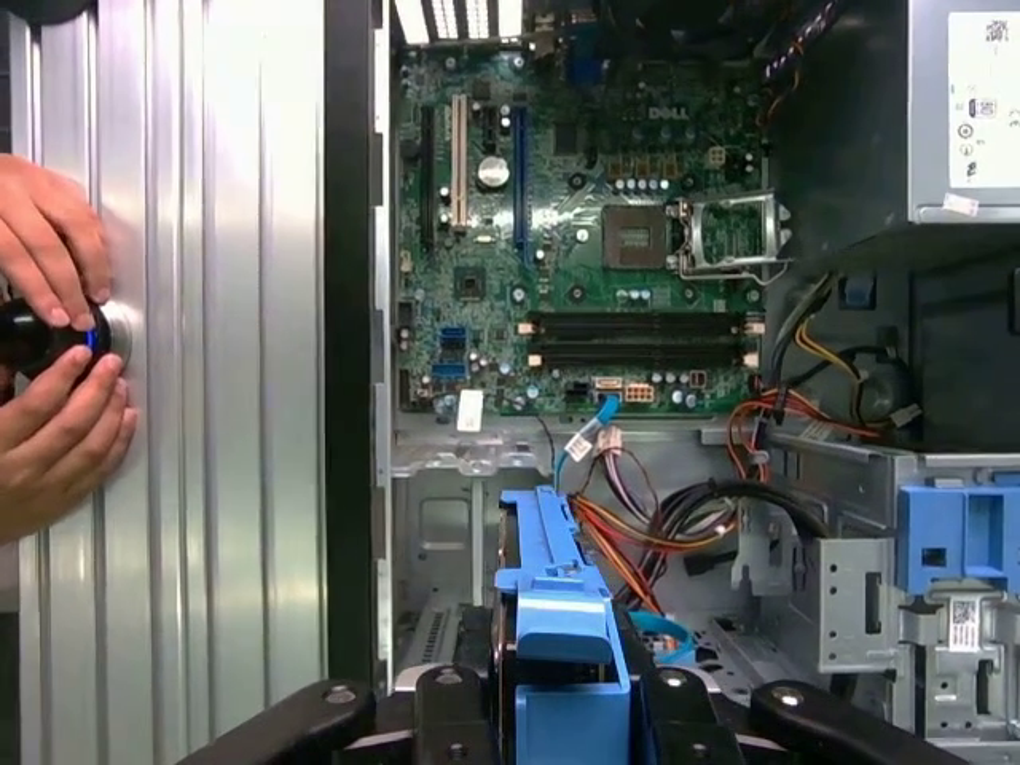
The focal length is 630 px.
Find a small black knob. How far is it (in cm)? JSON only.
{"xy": [34, 343], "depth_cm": 38.9}
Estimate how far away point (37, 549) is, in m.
0.439
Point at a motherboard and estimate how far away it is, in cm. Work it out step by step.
Location: (547, 298)
Edges: (579, 413), (582, 60)
Apparent span = √((582 − 579)² + (413 − 60)²) = 353 px
Real span ≈ 22.9 cm
Depth = focal length × real span / apparent span = 630 × 22.9 / 353 = 40.9 cm
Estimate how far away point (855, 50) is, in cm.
32.2
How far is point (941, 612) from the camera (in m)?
0.279
